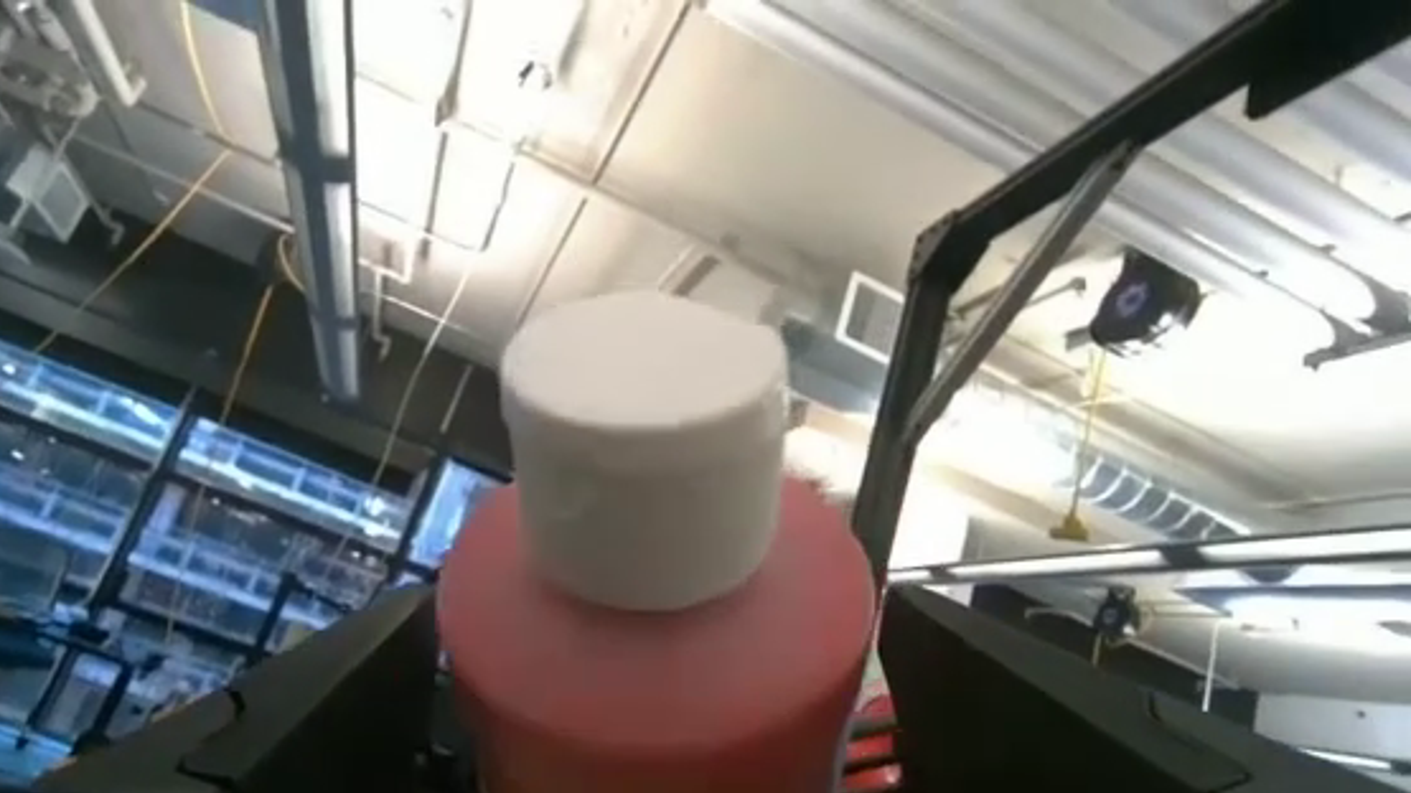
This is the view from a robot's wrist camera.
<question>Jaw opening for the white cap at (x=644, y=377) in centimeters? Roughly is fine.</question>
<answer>3 cm</answer>
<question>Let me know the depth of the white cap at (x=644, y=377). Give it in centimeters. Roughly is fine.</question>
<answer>8 cm</answer>
